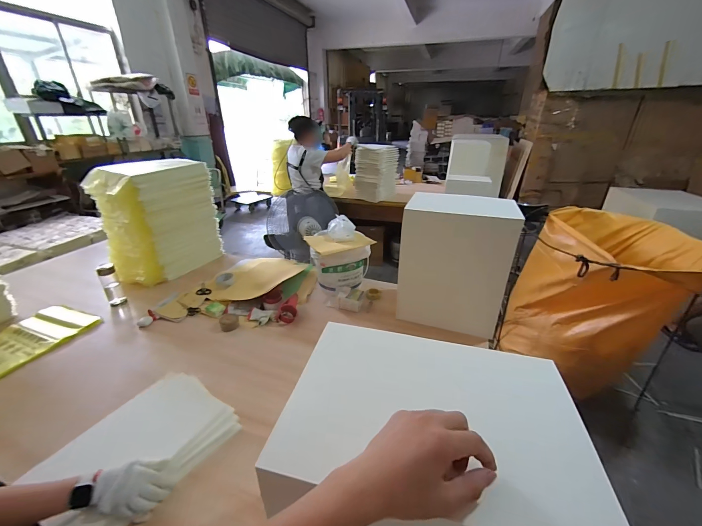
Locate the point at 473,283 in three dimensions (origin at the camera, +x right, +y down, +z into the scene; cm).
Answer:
(43.4, 7.3, 106.1)

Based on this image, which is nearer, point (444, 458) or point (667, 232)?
point (444, 458)

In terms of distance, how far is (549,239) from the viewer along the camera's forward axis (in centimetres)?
167.6

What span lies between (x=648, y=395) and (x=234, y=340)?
8.260 feet

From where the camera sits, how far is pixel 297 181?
2530 millimetres

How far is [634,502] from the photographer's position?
1457mm

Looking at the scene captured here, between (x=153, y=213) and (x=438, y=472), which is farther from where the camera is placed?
(x=153, y=213)

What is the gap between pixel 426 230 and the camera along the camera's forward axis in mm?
1049

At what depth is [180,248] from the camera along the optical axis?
1.571 meters

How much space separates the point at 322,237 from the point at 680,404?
7.598 ft

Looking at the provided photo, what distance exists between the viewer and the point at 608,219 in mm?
1823

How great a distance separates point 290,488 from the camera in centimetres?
34.8

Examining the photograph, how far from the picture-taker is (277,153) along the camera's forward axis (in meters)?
2.701

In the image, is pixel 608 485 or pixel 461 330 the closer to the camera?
pixel 608 485

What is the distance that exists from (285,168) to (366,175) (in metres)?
0.726

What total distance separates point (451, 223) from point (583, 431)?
2.398 ft

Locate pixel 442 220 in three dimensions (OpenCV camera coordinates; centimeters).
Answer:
(31.2, -14.4, 101.6)

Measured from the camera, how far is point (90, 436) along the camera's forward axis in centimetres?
80.4

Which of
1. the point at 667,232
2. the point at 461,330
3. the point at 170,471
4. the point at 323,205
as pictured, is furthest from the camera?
the point at 323,205

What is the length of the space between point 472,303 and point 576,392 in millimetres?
1249

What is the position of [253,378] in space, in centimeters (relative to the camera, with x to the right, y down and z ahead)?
(-32.6, 38.7, 99.6)

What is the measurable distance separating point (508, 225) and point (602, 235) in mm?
1396

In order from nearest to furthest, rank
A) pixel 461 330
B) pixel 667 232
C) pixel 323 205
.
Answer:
pixel 461 330 < pixel 667 232 < pixel 323 205
